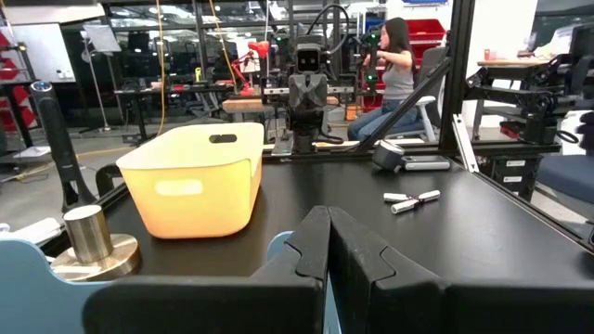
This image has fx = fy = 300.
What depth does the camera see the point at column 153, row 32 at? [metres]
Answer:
4.328 m
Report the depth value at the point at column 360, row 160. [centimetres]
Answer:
86.9 cm
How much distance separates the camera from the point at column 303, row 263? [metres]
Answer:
0.065 m
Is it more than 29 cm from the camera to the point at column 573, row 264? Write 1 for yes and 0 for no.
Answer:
1
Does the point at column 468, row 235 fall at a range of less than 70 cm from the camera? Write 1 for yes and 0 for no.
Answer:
1
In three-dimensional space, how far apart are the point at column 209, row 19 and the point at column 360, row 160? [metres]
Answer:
3.986 m
